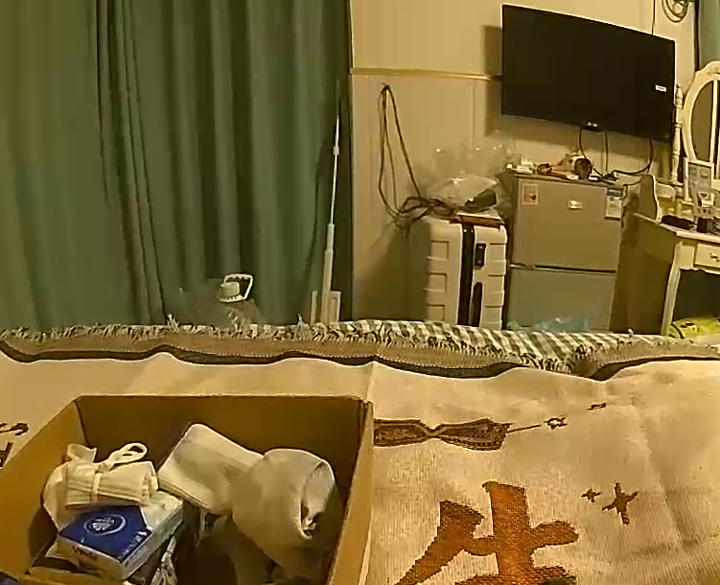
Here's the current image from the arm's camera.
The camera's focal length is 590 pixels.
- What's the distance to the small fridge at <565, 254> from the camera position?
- 189.5cm
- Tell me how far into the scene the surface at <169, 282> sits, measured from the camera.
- 234.5cm
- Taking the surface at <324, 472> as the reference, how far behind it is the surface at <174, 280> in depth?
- 202.8cm
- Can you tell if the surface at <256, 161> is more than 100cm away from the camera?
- yes
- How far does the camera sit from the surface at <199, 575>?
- 34.2cm
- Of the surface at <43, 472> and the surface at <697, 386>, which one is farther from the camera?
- the surface at <697, 386>
